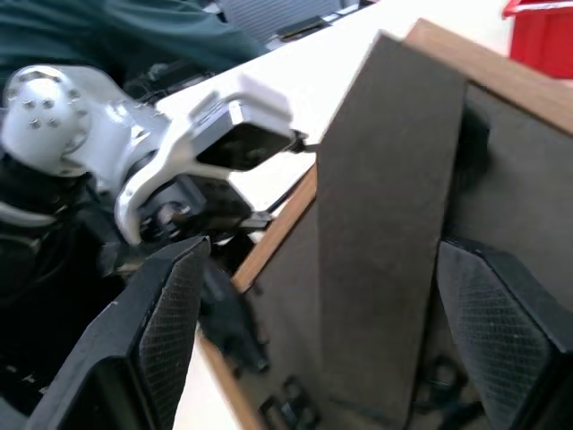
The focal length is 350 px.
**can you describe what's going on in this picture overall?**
a gripper with two dark, ridged fingers is reaching over a wood-edged area with a dark grey bottom, with a long flat dark grey piece between the fingers. a white and black robot arm is off to the left, and there's a bit of something red in the top right corner. some small black items are lying near the bottom.

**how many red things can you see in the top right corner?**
just one

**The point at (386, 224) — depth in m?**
0.108 m

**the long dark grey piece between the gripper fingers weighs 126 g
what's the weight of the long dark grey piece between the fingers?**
126 g

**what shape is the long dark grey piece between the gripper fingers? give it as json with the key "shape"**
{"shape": "rectangular"}

